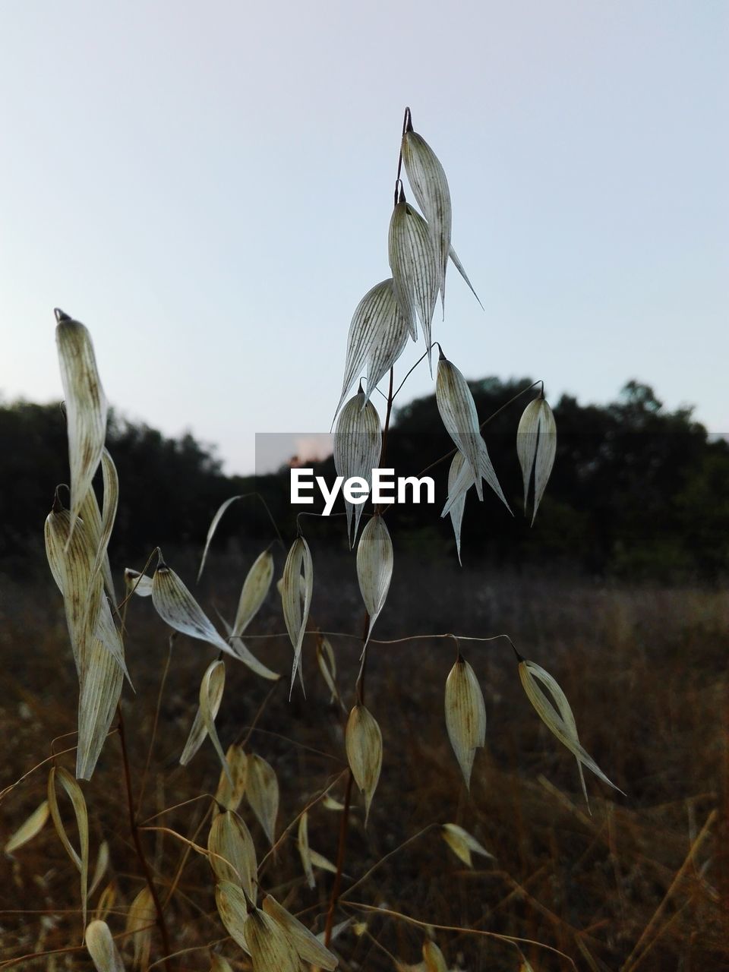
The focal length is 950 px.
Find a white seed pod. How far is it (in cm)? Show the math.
Position in the image: (80, 406)
Edges: (73, 528), (75, 321)
Apparent size = √((75 - 73)² + (528 - 321)²) = 207 px
Physical size ≈ 2.3 cm
Distance from the camera = focal length × physical size / apparent size = 950 × 2.3 / 207 = 10.6 cm
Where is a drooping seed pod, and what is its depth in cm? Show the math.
Position in the image: (430, 195)
Edges: (410, 124), (443, 297)
Apparent size = √((443 - 410)² + (297 - 124)²) = 176 px
Physical size ≈ 2.3 cm
Distance from the camera = focal length × physical size / apparent size = 950 × 2.3 / 176 = 12.4 cm
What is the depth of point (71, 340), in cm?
10.5
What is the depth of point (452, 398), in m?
0.13
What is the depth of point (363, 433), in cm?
13.5
